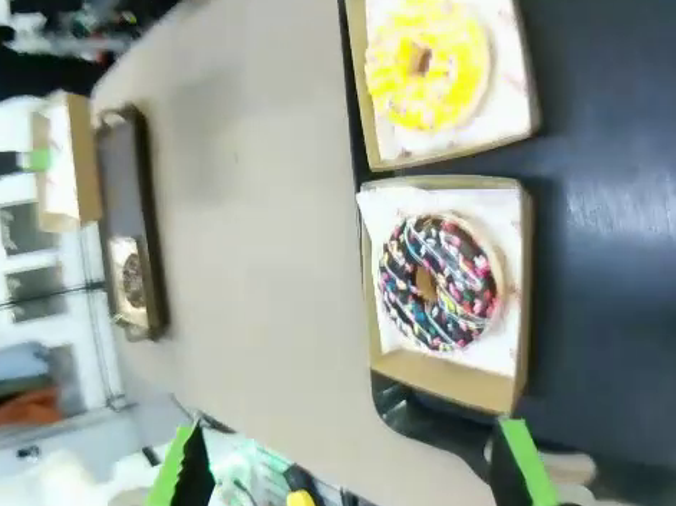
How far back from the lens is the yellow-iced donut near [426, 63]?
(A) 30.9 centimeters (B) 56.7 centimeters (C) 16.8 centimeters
(A)
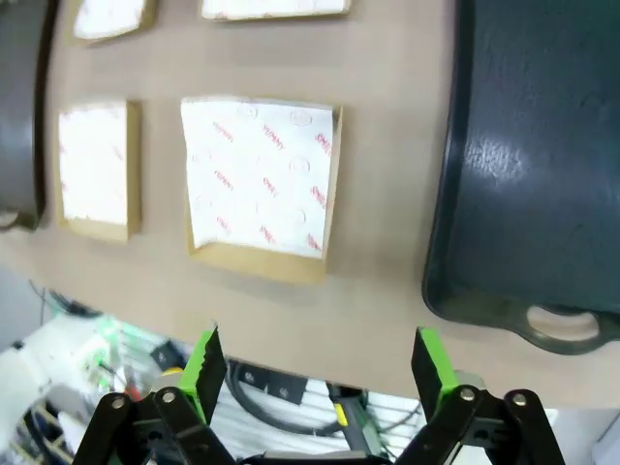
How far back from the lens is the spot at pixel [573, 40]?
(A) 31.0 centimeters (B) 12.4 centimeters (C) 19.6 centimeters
(C)
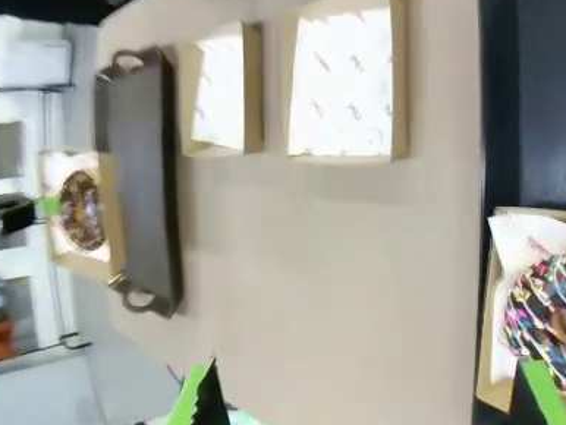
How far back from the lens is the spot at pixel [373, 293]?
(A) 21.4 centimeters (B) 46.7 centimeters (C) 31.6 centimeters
(B)
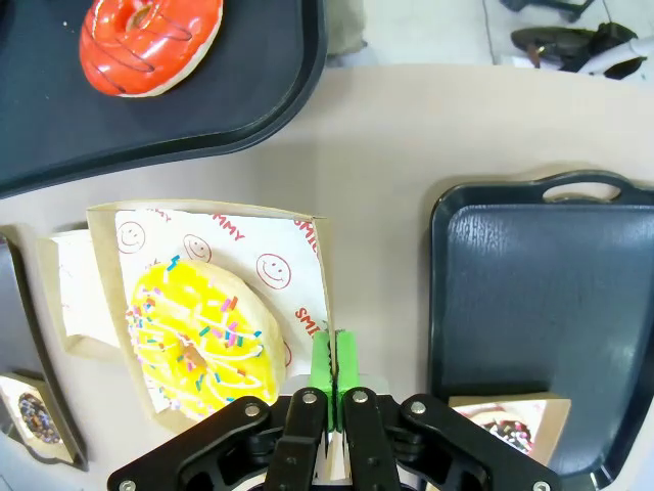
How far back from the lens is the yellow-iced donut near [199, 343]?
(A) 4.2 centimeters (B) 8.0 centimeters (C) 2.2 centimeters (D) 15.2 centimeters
(D)
